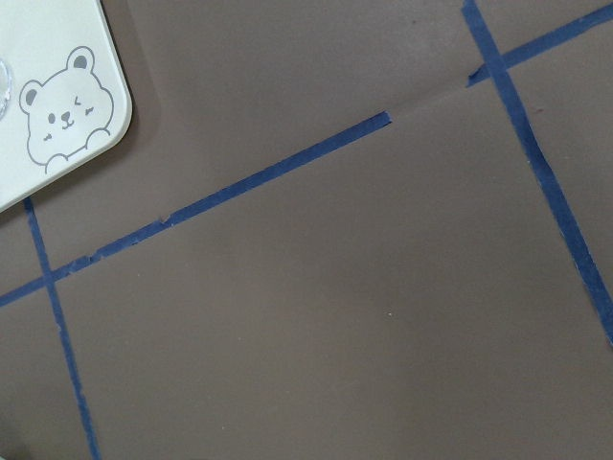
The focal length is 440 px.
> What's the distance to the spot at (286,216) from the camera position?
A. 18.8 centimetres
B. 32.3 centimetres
B
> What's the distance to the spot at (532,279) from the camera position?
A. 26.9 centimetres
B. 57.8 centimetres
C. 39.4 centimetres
A
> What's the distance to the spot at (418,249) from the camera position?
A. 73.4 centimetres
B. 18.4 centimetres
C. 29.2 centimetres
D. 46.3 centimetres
C
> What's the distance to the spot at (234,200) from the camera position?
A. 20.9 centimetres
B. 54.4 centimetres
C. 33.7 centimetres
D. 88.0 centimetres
C
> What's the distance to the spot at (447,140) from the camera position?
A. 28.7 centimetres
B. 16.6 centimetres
A
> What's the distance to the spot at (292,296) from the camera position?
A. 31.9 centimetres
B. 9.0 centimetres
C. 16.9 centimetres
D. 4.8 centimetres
A
